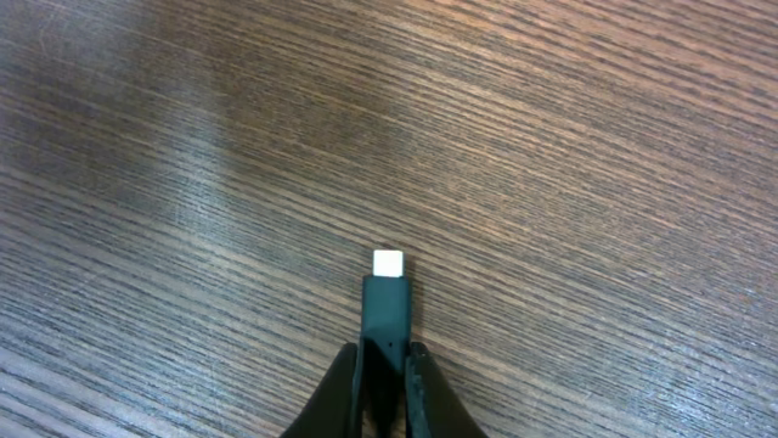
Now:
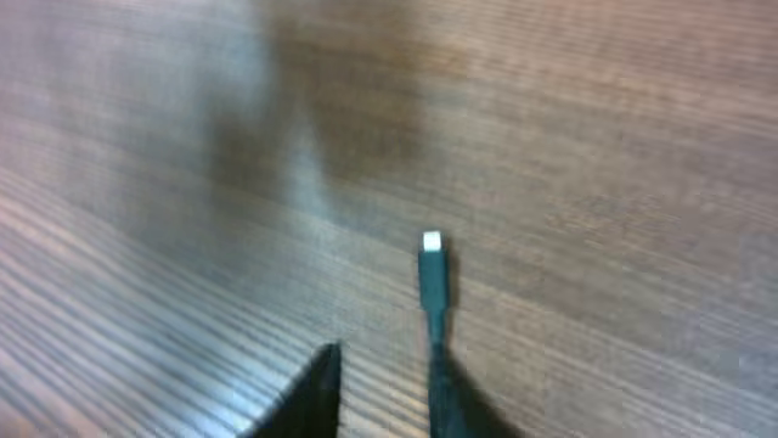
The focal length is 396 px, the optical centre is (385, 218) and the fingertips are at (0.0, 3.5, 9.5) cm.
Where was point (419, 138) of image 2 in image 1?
[400, 123]
